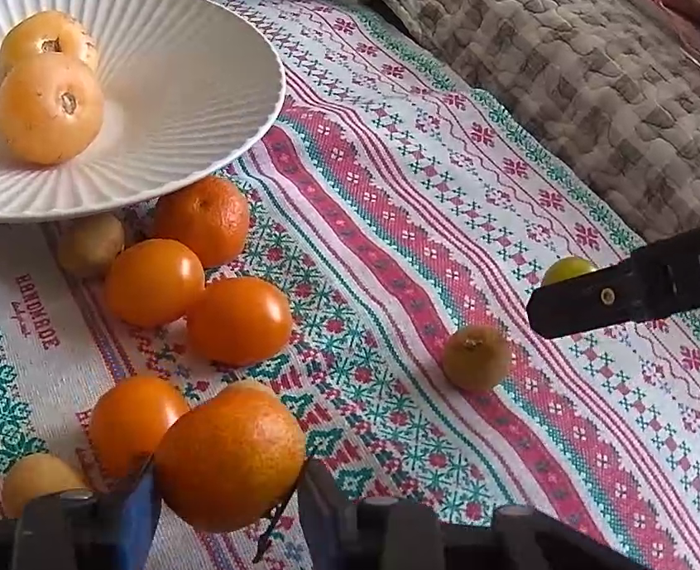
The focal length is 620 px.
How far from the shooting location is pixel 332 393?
223 millimetres

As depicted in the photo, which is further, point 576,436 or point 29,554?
point 576,436

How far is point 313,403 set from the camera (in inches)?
8.54

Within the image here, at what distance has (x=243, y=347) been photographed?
0.684 feet

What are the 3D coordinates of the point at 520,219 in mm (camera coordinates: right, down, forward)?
(89, -34, 312)

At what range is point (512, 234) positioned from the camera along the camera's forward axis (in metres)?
0.301

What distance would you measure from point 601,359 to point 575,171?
0.158 metres

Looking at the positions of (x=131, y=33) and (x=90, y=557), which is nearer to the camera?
(x=90, y=557)

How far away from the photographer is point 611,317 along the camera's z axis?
16.3 centimetres

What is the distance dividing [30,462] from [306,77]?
0.910 feet

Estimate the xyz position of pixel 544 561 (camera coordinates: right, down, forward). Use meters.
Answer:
(0.030, 0.039, 0.081)

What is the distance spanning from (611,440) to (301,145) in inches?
7.83

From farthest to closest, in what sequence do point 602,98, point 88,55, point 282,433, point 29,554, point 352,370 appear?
point 602,98 > point 88,55 > point 352,370 > point 282,433 > point 29,554

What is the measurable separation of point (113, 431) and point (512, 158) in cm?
27.3

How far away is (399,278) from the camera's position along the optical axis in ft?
0.860

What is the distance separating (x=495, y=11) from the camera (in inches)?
16.09

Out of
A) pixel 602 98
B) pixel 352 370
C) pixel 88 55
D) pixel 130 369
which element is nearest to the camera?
pixel 130 369

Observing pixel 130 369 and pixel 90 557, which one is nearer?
pixel 90 557

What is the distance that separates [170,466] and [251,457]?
0.019 metres

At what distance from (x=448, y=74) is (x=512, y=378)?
0.238 m

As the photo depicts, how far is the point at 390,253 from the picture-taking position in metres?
0.272

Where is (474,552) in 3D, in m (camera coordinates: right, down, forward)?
(0.022, 0.043, 0.094)

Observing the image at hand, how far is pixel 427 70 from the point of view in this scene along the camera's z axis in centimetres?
39.7
